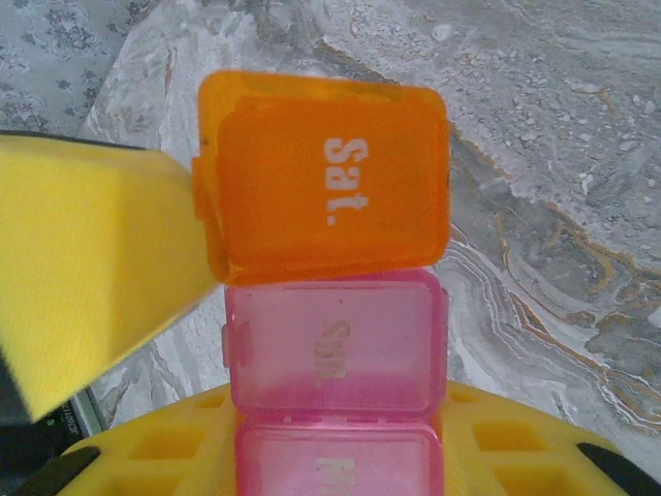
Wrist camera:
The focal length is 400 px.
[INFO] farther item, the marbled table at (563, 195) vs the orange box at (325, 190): the marbled table
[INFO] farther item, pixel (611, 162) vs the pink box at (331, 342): pixel (611, 162)
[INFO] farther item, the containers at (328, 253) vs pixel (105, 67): pixel (105, 67)
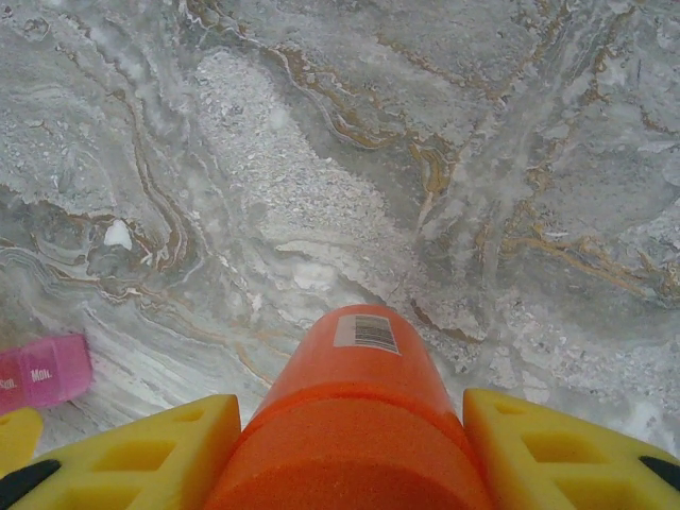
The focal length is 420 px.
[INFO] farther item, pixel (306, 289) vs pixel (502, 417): pixel (306, 289)
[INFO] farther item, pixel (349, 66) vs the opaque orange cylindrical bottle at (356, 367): pixel (349, 66)
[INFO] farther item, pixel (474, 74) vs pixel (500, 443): pixel (474, 74)
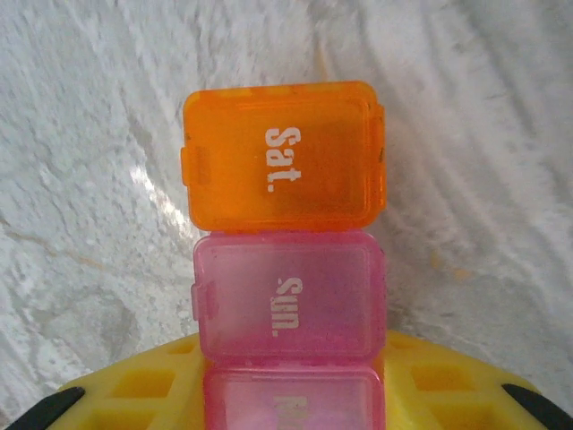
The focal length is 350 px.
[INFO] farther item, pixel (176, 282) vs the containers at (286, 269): pixel (176, 282)
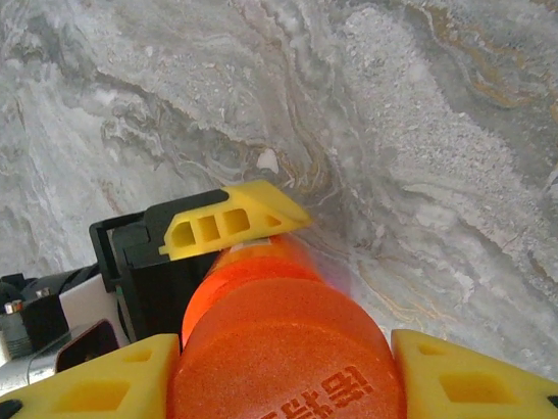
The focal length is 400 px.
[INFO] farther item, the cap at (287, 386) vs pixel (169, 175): pixel (169, 175)
